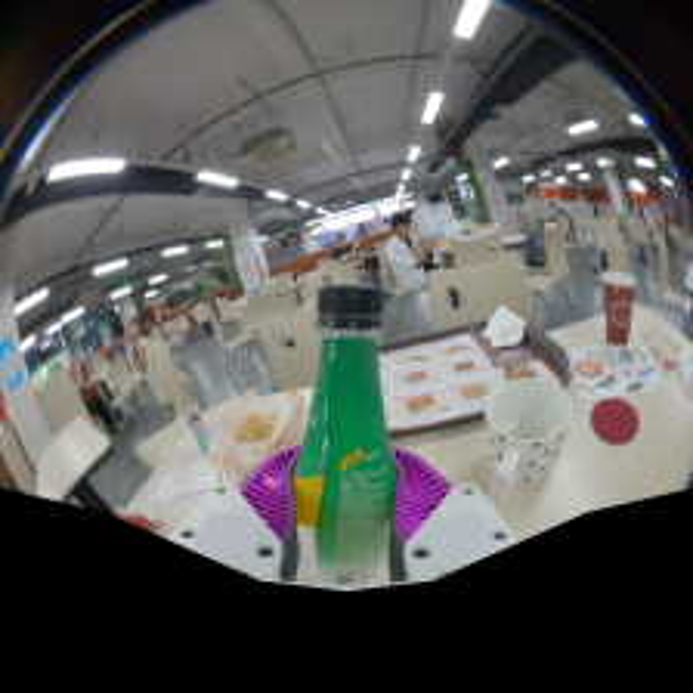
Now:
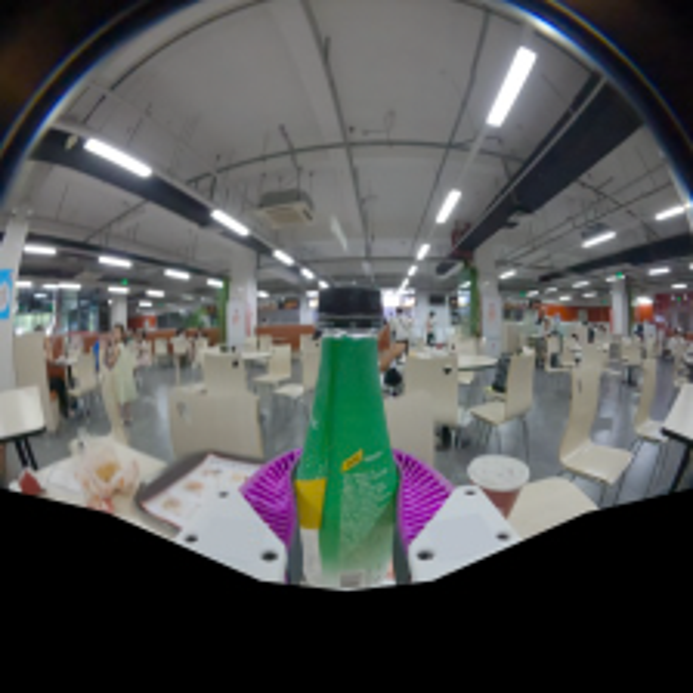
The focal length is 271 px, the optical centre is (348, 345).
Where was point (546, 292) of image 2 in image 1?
[541, 176]
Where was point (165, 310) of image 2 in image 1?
[172, 292]
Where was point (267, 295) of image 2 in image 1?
[267, 238]
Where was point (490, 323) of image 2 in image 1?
[497, 209]
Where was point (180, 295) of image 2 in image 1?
[183, 270]
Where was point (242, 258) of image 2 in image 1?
[234, 211]
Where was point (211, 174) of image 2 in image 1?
[184, 143]
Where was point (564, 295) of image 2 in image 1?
[560, 178]
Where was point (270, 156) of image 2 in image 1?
[238, 107]
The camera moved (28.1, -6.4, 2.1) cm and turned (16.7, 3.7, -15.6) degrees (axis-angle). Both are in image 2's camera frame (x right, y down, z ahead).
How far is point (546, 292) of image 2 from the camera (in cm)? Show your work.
In image 1: (541, 176)
Lens distortion: too large to triangulate
Depth ≈ 595.1 cm
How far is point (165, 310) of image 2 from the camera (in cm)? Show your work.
In image 1: (172, 292)
Lens distortion: too large to triangulate
Depth ≈ 671.6 cm
